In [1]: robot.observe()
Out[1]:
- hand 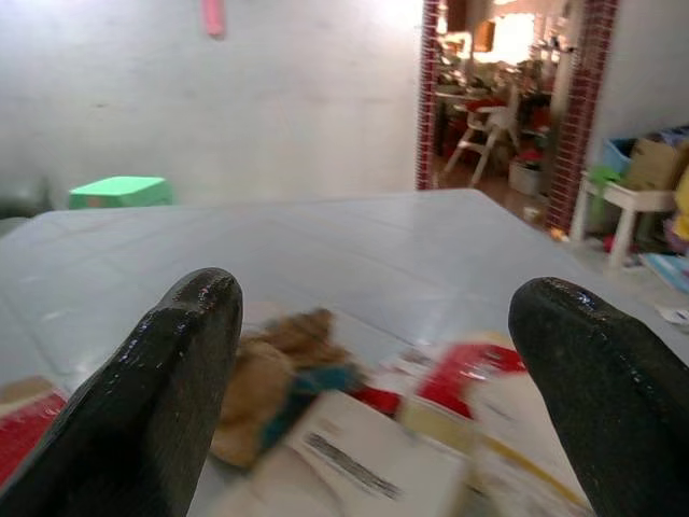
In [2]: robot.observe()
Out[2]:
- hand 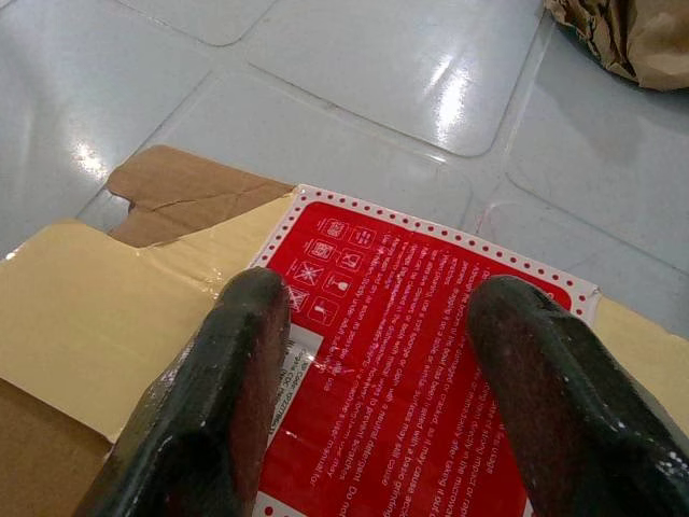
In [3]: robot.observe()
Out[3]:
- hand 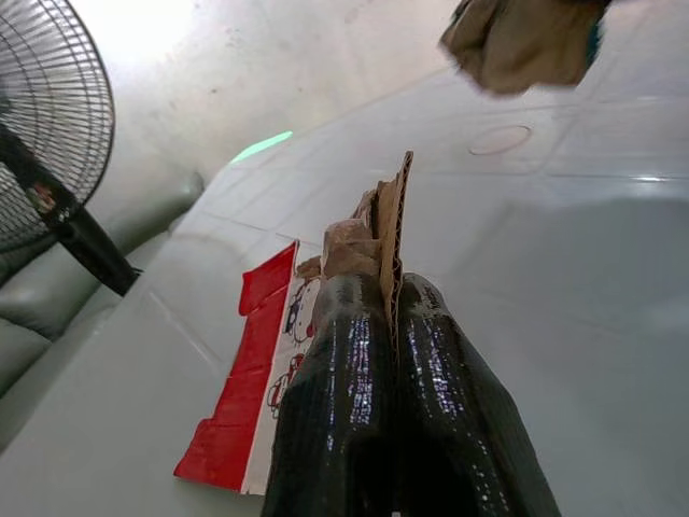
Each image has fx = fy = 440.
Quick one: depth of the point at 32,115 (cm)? 59.0 centimetres
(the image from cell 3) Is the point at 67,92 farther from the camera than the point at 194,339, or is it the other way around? the point at 67,92
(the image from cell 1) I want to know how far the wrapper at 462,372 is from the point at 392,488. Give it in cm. 8.4 centimetres
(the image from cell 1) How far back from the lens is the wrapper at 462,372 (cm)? 27.0 centimetres
